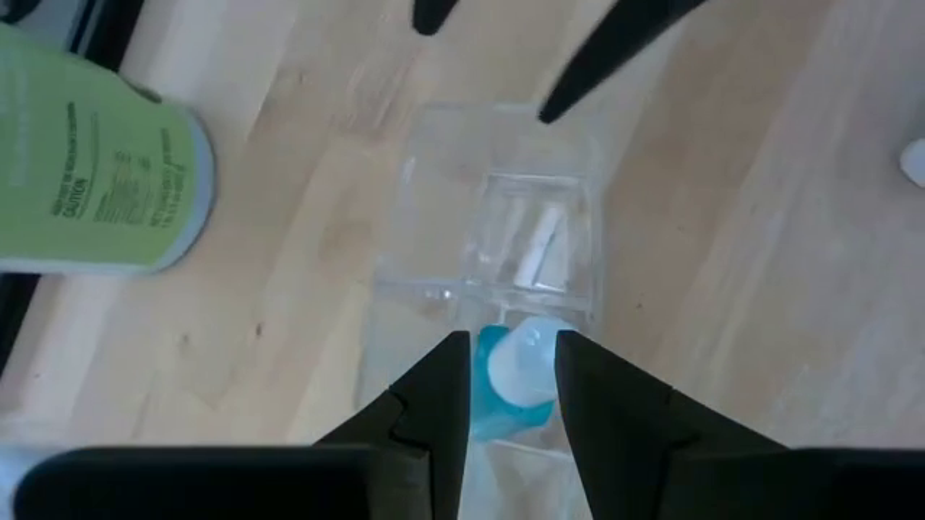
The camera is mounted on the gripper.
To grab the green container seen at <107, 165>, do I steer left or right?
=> That's left.
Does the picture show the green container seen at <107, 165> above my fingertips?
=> Yes.
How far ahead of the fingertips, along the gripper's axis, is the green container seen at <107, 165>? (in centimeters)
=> 10.5 centimeters in the pointing direction.
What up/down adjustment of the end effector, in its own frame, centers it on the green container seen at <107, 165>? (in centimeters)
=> Move the gripper 2.7 centimeters up.
